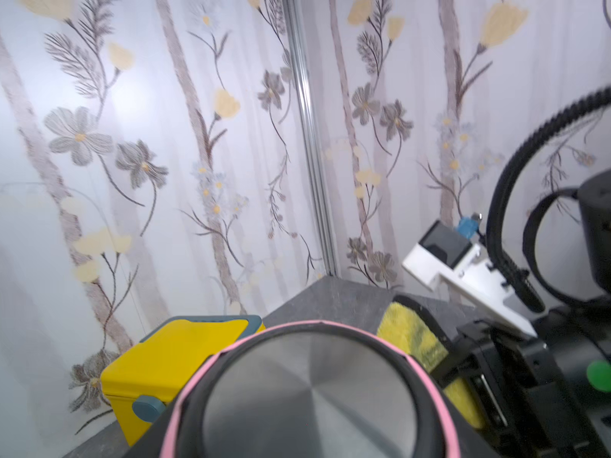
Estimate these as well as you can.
range to pixel [434, 411] (centimetres) = 7.2
pixel [200, 49] distance from pixel [550, 249] (centimetres) = 92.5
line length pixel [385, 254] to pixel [282, 206] (centimetres) = 36.0
which nearer pixel [282, 206] or pixel [200, 49] = pixel [200, 49]
